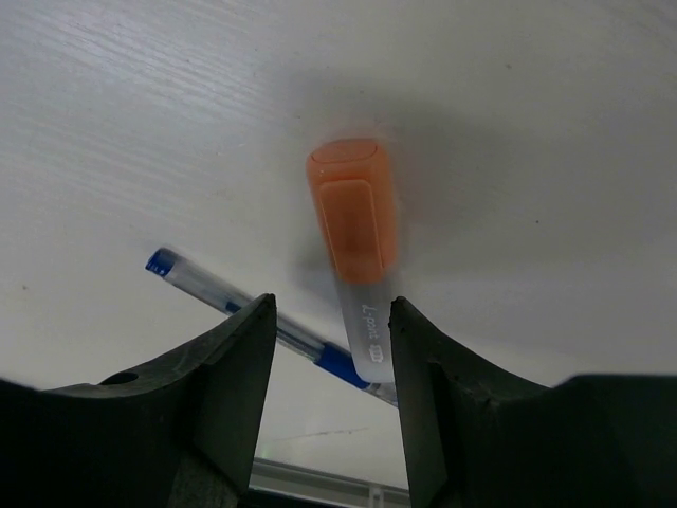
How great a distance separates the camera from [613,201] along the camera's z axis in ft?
0.43

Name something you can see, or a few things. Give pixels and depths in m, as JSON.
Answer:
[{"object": "orange highlighter", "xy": [352, 217], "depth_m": 0.122}, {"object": "worktop", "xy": [528, 127], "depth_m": 0.115}]

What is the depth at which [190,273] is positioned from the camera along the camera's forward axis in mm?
168

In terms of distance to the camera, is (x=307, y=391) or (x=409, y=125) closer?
(x=409, y=125)

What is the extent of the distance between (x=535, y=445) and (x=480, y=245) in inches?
4.39

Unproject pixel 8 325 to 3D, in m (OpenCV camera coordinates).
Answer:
(-0.170, 0.037, 0.206)

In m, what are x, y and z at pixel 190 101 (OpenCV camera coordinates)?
(-0.044, -0.042, 0.117)

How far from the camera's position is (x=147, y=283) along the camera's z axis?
6.85 inches

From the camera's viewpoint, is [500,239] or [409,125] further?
[500,239]

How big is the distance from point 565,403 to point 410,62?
0.305 ft

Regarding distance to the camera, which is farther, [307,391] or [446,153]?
[307,391]

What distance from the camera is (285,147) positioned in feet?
0.41

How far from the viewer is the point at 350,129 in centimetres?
12.0

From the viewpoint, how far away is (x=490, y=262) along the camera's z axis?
0.500ft

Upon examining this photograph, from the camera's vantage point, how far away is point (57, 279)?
6.97 inches

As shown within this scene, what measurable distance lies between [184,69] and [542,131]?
10.0 centimetres

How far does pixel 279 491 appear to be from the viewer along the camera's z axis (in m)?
0.33

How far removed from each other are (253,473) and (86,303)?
204 millimetres
